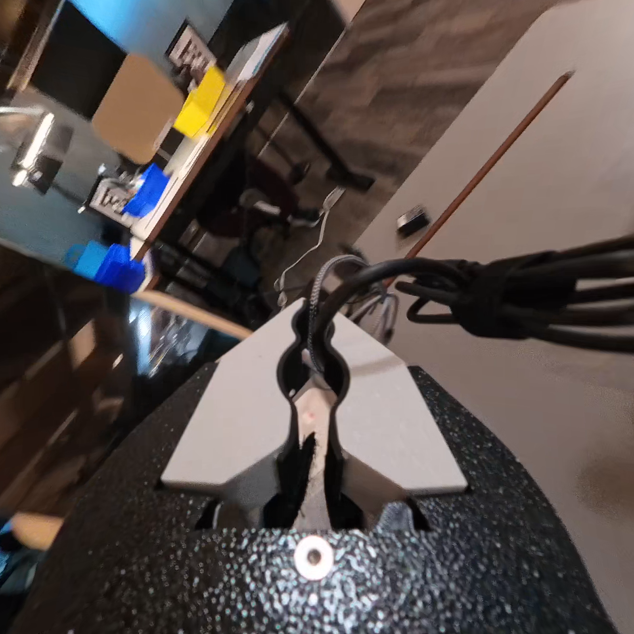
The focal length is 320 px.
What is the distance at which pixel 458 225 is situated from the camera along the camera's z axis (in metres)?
0.588

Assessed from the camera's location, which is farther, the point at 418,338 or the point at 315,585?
the point at 418,338

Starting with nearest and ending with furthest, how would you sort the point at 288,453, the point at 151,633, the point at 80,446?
the point at 151,633 → the point at 288,453 → the point at 80,446

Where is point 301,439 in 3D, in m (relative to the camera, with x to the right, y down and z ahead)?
(-0.031, 0.238, 0.594)

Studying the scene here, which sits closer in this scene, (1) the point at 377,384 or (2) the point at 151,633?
(2) the point at 151,633

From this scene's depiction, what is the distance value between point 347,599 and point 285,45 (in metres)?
4.349

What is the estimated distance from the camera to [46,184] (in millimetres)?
1276

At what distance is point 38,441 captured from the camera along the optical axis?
248.1 cm

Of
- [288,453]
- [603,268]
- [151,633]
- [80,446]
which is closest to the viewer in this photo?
[151,633]

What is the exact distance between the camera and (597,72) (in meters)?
0.543

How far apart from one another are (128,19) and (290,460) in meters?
3.859

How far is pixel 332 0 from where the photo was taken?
10.834ft

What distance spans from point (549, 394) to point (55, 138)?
70.43 inches

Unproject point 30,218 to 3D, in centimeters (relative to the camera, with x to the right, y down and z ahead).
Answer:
(-275.8, -91.8, 308.1)

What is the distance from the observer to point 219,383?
87 millimetres

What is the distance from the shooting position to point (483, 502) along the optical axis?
0.195ft

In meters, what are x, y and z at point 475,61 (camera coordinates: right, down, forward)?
(0.871, -1.392, 1.884)

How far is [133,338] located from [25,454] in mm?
3081

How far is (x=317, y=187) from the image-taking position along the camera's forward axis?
8.231 ft

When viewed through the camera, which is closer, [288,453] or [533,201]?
[288,453]

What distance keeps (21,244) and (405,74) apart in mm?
3729

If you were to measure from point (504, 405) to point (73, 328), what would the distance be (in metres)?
0.573

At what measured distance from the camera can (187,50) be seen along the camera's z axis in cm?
214.6
